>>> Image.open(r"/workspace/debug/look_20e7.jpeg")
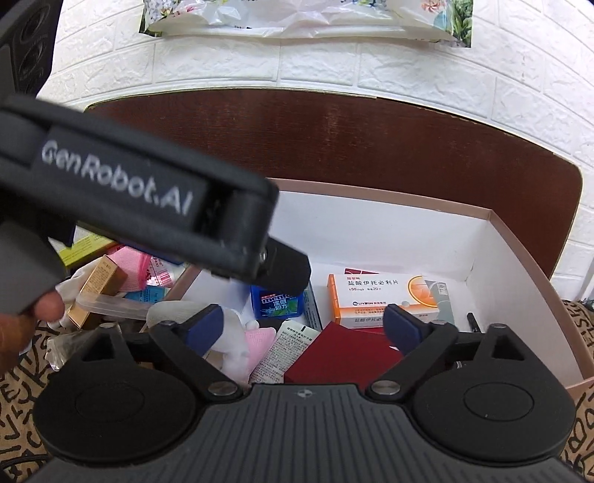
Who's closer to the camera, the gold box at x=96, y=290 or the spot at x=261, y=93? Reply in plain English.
The gold box at x=96, y=290 is nearer the lens.

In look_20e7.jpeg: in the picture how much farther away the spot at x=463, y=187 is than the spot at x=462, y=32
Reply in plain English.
3.9 inches farther.

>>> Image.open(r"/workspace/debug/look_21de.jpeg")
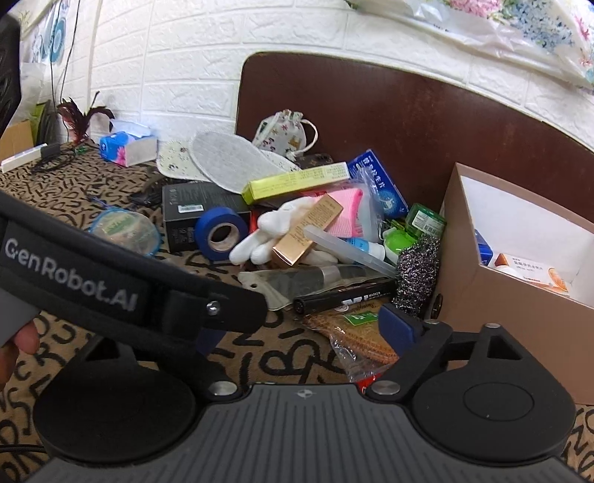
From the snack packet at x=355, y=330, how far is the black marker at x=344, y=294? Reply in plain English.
Somewhere around 1.4 inches.

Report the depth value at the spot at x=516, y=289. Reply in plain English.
Estimated at 5.4 inches.

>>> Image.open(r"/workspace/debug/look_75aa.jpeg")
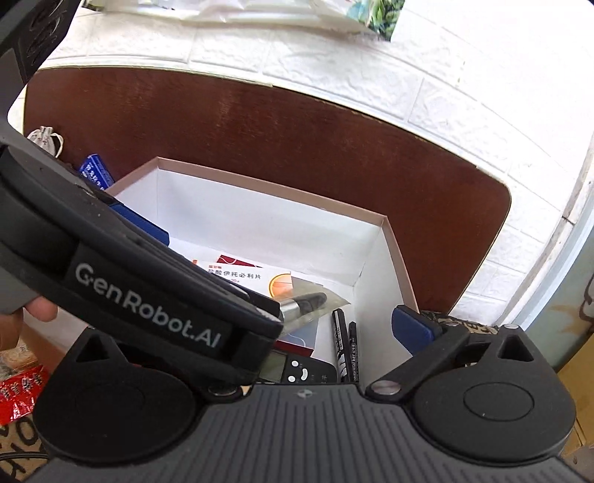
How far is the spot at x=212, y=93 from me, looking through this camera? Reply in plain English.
About 11.3 inches.

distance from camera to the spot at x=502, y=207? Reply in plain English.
The camera is 13.0 inches from the spot at x=502, y=207.

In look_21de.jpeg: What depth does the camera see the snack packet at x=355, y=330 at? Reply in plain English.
The depth is 8.3 inches.

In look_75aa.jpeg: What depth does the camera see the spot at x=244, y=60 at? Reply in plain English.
That's 11.6 inches.

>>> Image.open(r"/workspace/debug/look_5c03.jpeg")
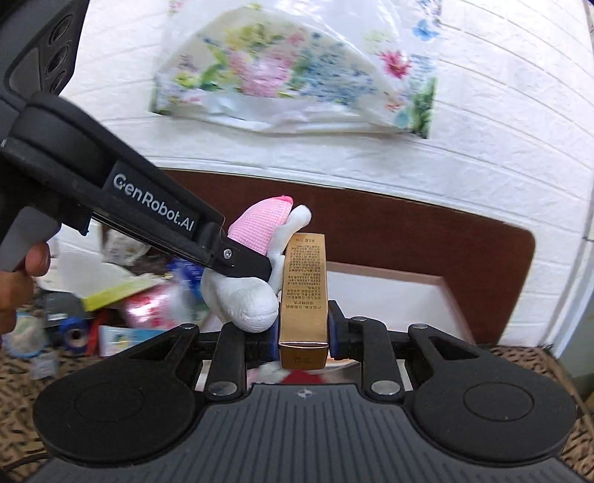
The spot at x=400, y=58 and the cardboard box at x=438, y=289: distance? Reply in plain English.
That's roughly 14.1 inches.

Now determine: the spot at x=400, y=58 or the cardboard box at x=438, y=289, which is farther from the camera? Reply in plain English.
the cardboard box at x=438, y=289

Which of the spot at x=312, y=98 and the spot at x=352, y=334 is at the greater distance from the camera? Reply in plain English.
The spot at x=312, y=98, I'd say.

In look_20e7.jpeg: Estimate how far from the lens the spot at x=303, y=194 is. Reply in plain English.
13.5 inches or so.

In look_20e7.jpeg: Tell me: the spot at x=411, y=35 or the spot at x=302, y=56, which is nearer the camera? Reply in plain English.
The spot at x=411, y=35, I think.

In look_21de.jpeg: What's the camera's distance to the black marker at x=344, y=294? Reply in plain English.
Its depth is about 9.3 inches.

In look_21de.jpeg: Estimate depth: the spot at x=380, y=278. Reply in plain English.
11.1 inches, roughly.

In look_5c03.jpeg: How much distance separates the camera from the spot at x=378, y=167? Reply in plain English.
Its depth is about 16.6 inches.

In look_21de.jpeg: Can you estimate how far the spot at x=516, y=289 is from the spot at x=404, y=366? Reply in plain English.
5.1 inches or so.

